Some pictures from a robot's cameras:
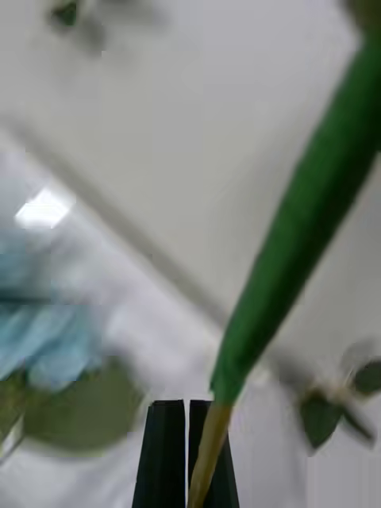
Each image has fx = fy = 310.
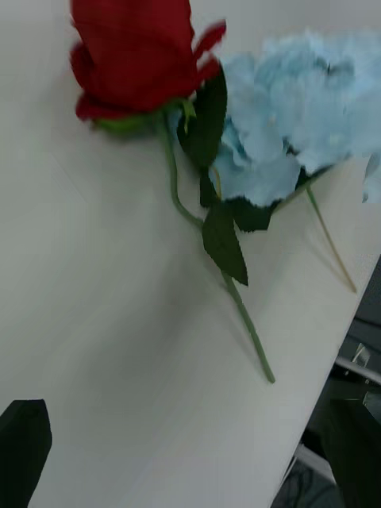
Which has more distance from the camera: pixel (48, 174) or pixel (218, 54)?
Pixel (218, 54)
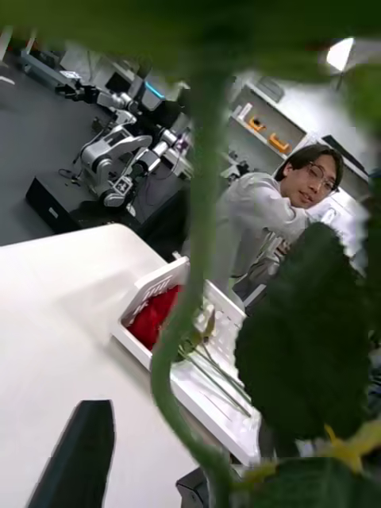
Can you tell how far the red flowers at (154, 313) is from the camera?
589 mm
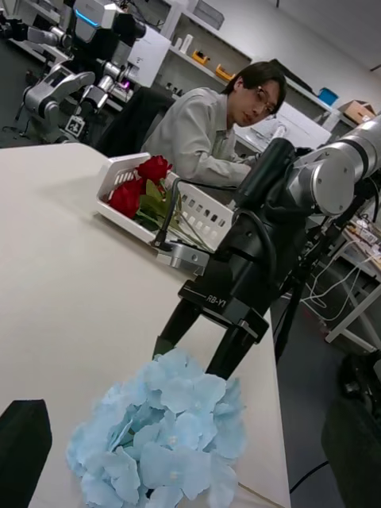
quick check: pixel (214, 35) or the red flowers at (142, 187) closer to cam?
The red flowers at (142, 187)
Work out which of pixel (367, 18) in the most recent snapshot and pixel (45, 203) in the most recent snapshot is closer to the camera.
Pixel (45, 203) in the most recent snapshot
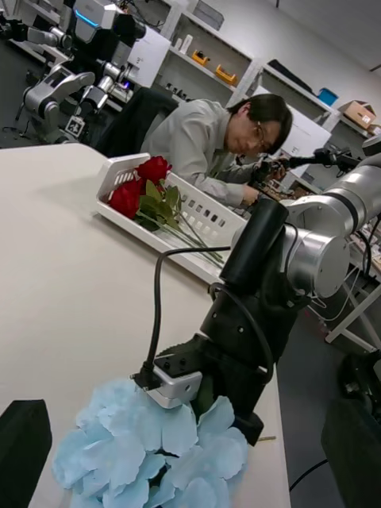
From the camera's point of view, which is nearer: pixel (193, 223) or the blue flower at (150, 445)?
The blue flower at (150, 445)
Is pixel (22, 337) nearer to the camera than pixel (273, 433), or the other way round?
Pixel (22, 337)
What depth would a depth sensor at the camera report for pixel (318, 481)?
1423 mm
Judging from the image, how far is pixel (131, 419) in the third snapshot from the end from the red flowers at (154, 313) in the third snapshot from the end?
183 mm
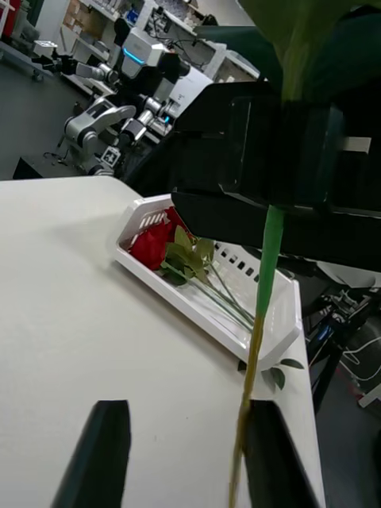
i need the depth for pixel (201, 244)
655 mm
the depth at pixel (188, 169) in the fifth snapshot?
1141 mm
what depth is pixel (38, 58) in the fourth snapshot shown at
5553 mm
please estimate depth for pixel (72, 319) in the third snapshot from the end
419 mm
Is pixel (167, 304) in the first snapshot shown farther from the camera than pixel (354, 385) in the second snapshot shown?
No
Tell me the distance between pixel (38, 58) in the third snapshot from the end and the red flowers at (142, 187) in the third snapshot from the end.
6431 mm
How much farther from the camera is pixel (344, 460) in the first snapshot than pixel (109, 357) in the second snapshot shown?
92 mm
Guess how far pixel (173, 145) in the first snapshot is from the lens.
279 mm
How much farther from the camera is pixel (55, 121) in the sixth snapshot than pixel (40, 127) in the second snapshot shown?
3647 mm
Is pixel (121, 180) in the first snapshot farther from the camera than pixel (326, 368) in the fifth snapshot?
No
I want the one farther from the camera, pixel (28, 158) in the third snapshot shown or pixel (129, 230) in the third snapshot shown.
Pixel (28, 158) in the third snapshot shown
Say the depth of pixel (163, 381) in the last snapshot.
426 mm
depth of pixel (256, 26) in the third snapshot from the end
4758 mm
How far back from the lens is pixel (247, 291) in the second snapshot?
277 mm
